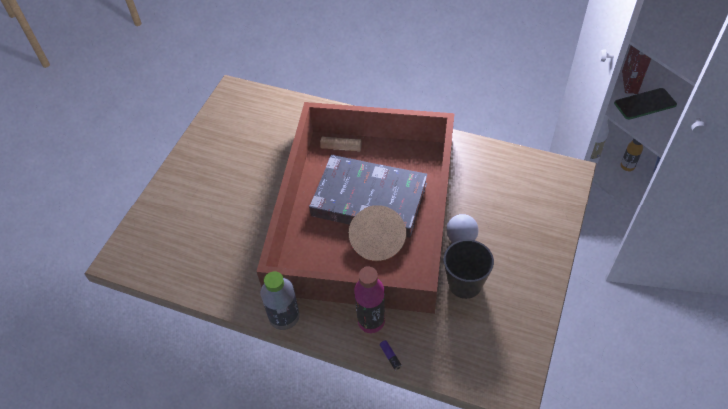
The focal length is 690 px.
- Distance (the cup at (467,266), the coaster at (377,233)) (m): 0.17
- real distance the battery at (390,355) to the surface at (472,240) (m): 0.23
- dist the bottle at (369,301) to the surface at (256,379) (m): 0.85
- the surface at (406,272) → the surface at (415,152) length (m): 0.28
